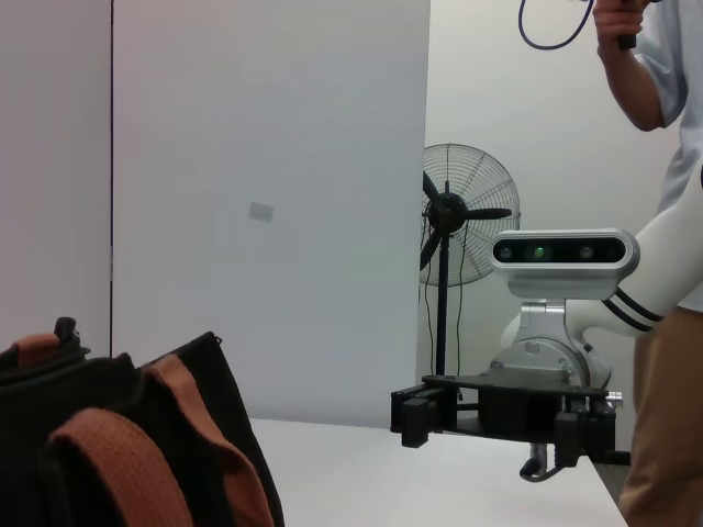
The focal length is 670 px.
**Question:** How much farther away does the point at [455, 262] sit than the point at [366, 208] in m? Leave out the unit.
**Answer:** 1.98

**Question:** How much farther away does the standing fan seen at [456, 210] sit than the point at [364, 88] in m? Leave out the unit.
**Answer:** 1.89

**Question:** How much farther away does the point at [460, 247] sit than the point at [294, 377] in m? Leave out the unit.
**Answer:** 1.93

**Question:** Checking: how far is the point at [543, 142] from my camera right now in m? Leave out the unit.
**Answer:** 2.70

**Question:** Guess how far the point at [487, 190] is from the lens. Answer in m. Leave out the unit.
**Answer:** 2.76

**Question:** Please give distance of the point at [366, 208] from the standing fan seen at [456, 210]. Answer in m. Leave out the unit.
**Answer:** 1.93

